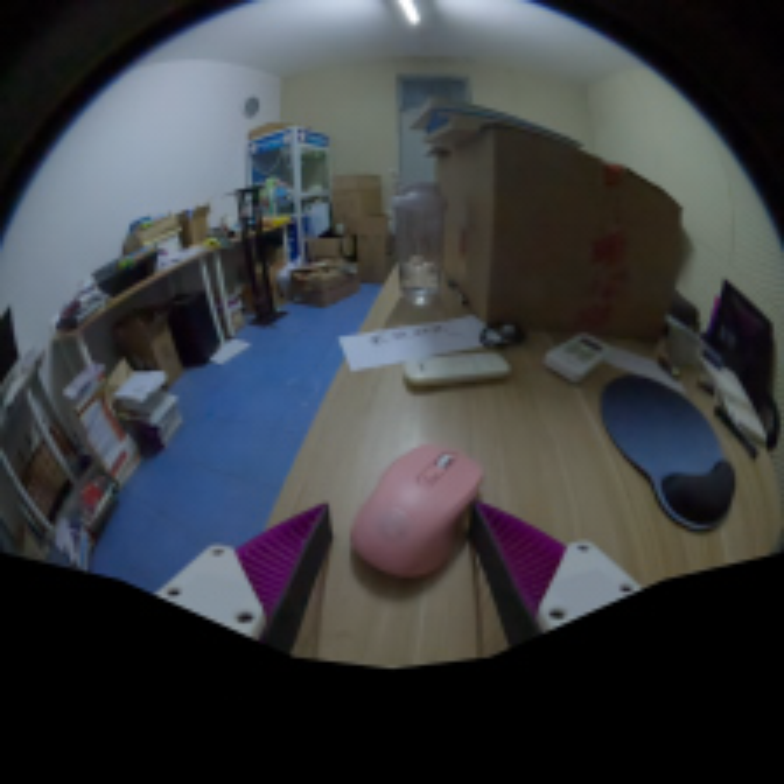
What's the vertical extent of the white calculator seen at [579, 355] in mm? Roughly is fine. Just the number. 19
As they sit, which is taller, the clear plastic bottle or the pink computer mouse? clear plastic bottle
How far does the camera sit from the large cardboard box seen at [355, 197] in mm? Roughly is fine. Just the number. 2676
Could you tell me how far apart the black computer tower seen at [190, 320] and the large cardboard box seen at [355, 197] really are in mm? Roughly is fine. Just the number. 2068
